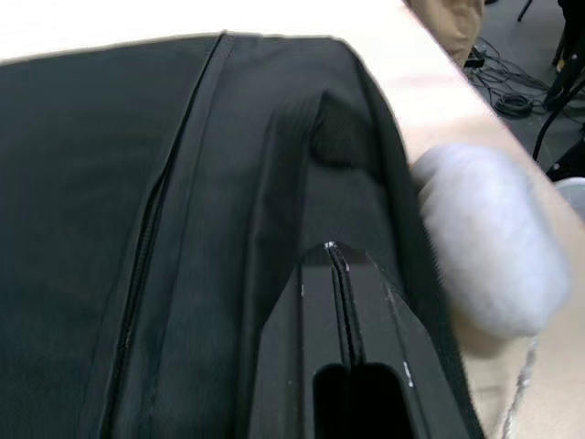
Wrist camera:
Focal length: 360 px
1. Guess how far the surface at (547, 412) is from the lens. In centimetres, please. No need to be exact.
approx. 10 centimetres
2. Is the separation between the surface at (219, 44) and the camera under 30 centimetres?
yes
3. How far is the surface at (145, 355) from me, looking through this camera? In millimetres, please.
approx. 89 millimetres
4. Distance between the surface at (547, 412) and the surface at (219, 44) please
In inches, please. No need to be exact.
approx. 10 inches
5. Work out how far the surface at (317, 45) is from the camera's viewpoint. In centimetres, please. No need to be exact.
approx. 22 centimetres
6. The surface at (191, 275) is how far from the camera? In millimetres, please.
approx. 104 millimetres
